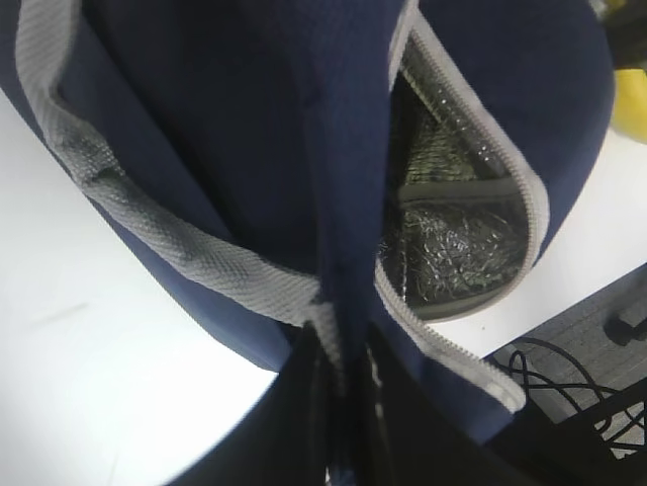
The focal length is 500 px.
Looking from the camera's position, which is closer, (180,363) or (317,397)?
(317,397)

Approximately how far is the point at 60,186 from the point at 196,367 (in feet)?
0.422

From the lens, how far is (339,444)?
9.7 centimetres

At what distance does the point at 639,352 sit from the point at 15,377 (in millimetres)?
1610

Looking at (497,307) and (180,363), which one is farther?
(497,307)

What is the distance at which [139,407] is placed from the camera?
294 millimetres

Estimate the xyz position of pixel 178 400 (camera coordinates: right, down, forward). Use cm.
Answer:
(-8.8, 10.5, 30.2)

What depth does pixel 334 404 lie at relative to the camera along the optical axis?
9.9cm

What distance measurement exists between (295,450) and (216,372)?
0.254 metres

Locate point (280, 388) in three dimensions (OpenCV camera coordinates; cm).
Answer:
(-0.7, 2.8, 8.6)

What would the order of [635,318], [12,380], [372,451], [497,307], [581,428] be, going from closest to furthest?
[372,451]
[12,380]
[497,307]
[581,428]
[635,318]

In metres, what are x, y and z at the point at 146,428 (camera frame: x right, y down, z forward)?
(-0.105, 0.120, 0.298)

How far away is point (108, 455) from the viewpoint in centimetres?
29.2

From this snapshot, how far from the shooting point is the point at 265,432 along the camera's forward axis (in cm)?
7.3

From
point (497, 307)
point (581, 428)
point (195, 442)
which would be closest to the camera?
point (195, 442)

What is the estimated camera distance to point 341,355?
10.1 cm

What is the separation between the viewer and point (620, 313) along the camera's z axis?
1392mm

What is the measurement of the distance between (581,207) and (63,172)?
35.9cm

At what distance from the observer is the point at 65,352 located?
276 mm

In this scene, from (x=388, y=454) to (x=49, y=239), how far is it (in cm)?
25.2

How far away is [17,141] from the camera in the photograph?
0.254 meters

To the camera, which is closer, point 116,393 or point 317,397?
point 317,397

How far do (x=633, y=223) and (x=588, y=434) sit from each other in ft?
0.996
